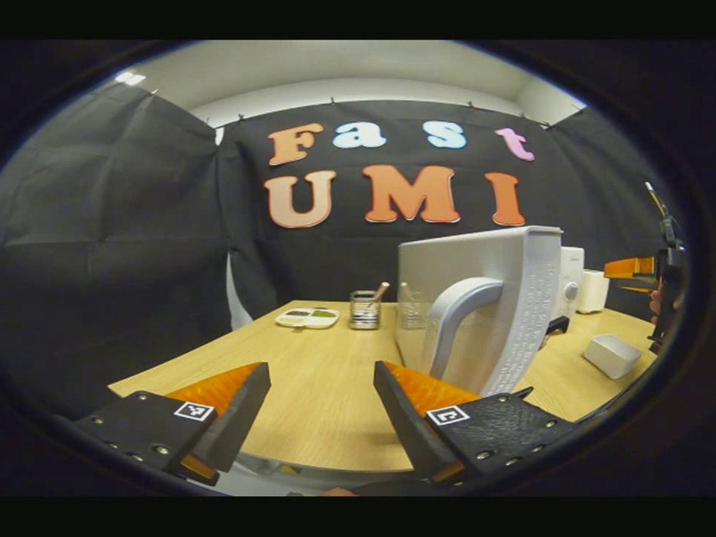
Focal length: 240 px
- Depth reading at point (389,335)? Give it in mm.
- 545 mm.
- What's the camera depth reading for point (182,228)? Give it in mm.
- 797 mm.
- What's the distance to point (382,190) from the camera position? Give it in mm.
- 947 mm.
